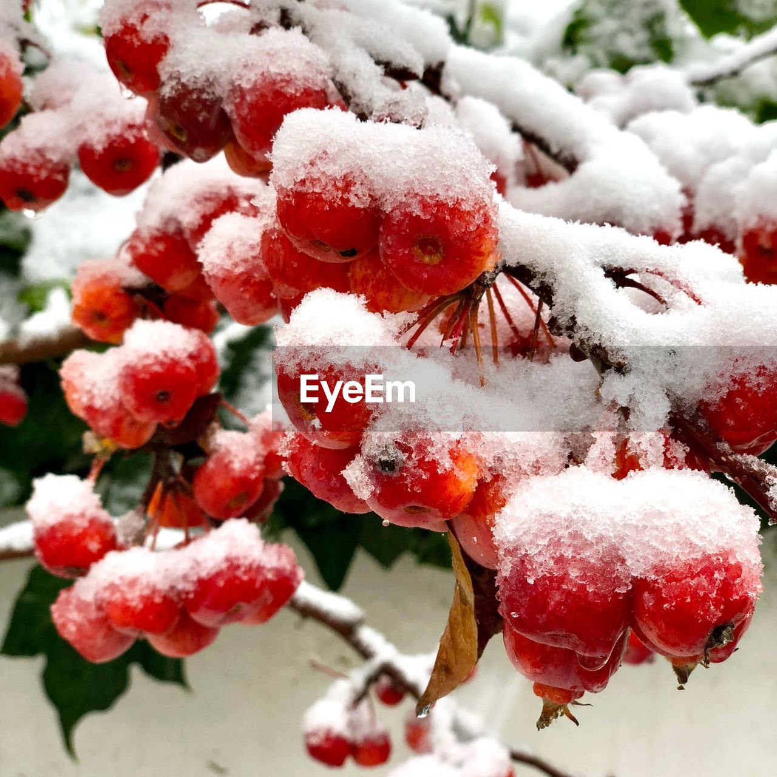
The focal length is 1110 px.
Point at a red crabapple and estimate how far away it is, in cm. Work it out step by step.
Location: (568, 596)
Opposite edges: (501, 573), (629, 616)
Size in the image = sqrt((629 - 501)**2 + (616 - 573)**2) = 135 px
Actual size ~ 2.5 cm
Distance from the camera = focal length * actual size / size in the image = 1110 * 2.5 / 135 = 20.6 cm
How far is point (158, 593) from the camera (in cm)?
36.9
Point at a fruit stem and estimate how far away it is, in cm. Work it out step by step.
Location: (493, 326)
Opposite edges: (488, 286), (497, 365)
Size in the image = sqrt((497 - 488)**2 + (365 - 286)**2) = 80 px
Actual size ~ 1.7 cm
Distance from the camera = focal length * actual size / size in the image = 1110 * 1.7 / 80 = 23.6 cm
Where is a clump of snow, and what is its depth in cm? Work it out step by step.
Location: (627, 521)
Opposite edges: (496, 518), (757, 521)
Size in the image = sqrt((757 - 496)**2 + (521 - 518)**2) = 261 px
Actual size ~ 4.8 cm
Distance from the camera = focal length * actual size / size in the image = 1110 * 4.8 / 261 = 20.4 cm
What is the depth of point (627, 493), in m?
0.204
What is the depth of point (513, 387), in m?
0.236
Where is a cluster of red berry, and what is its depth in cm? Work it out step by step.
Location: (620, 598)
Opposite edges: (504, 617), (760, 573)
Size in the image = sqrt((760 - 504)**2 + (617 - 573)**2) = 260 px
Actual size ~ 4.8 cm
Distance from the camera = focal length * actual size / size in the image = 1110 * 4.8 / 260 = 20.5 cm
